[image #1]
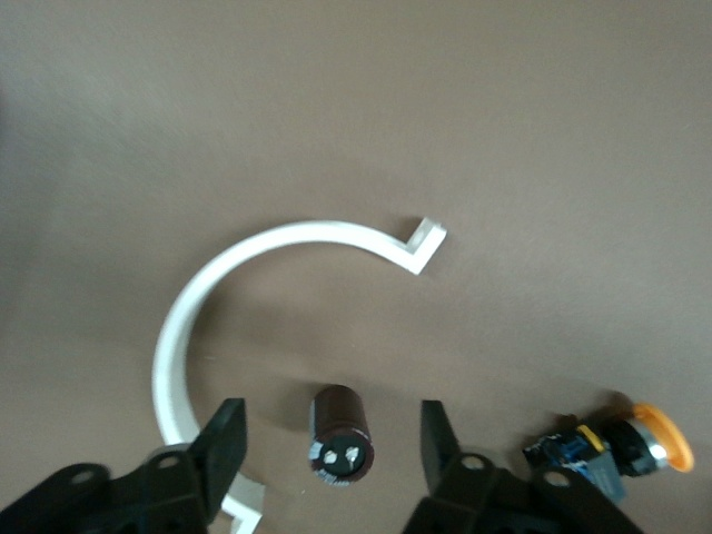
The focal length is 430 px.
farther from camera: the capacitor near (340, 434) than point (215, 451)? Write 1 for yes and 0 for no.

1

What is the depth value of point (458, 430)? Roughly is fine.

25 centimeters

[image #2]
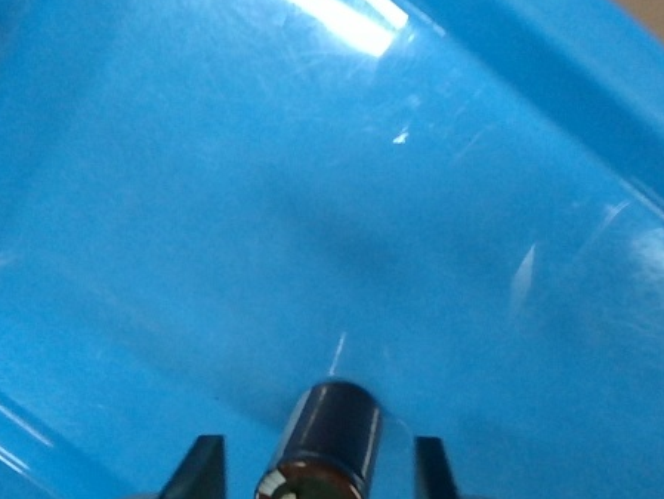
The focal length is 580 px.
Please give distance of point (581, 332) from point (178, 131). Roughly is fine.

14 centimeters

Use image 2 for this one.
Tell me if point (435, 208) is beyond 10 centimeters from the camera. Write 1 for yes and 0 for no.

1

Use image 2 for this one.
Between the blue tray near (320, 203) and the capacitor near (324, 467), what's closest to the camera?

the capacitor

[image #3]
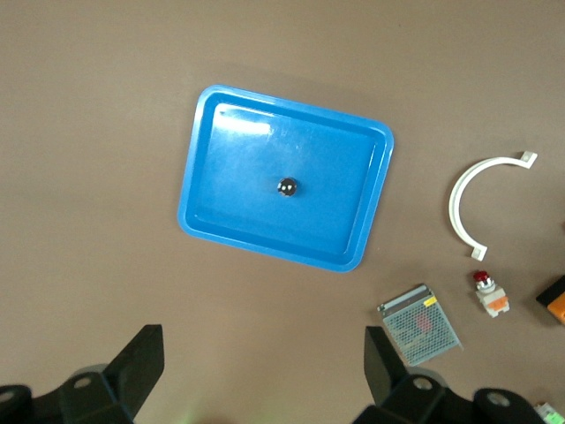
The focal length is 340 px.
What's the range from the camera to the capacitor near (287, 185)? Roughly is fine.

57 centimeters

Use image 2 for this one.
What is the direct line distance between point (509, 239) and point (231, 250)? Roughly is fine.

9 centimeters

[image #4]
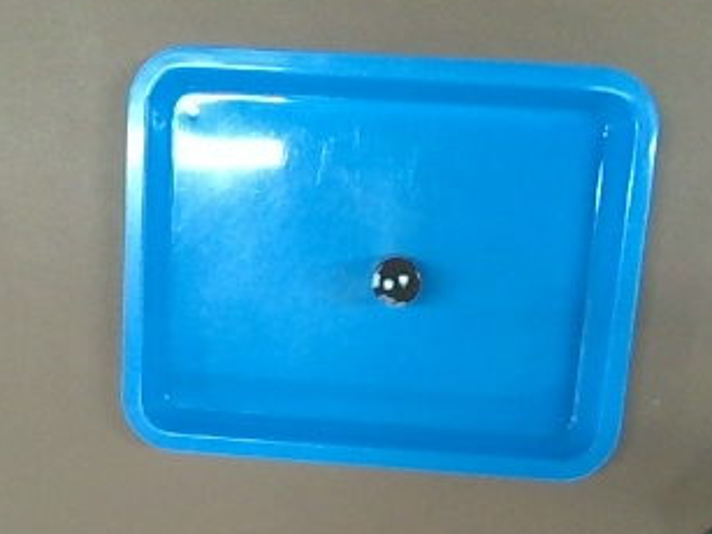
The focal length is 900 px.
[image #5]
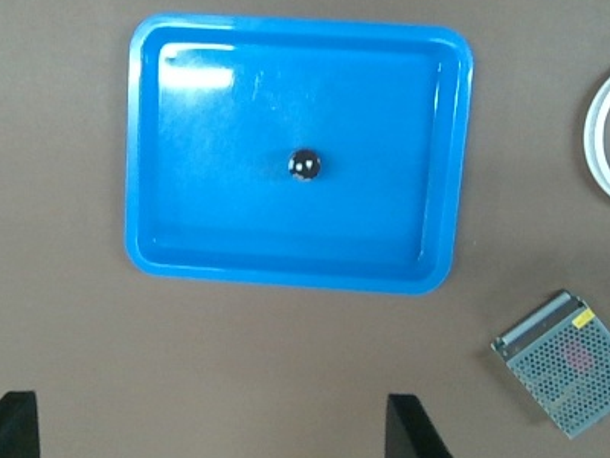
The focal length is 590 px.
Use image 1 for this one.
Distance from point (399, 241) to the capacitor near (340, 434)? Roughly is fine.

10 centimeters

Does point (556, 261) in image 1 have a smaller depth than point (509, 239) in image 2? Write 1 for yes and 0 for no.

0

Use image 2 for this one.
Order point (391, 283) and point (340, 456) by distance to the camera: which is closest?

point (340, 456)

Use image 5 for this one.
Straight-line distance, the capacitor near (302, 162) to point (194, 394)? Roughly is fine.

30 centimeters

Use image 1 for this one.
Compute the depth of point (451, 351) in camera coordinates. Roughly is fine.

24 centimeters

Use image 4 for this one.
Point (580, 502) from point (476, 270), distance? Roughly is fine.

18 centimeters

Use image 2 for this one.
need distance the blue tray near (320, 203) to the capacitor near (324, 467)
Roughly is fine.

8 centimeters

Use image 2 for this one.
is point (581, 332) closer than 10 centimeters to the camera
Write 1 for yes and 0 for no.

0

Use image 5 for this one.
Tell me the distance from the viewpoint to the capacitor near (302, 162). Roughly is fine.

57 centimeters

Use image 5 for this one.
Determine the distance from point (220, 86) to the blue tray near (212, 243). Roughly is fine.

17 centimeters

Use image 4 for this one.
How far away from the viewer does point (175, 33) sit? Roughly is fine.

61 centimeters

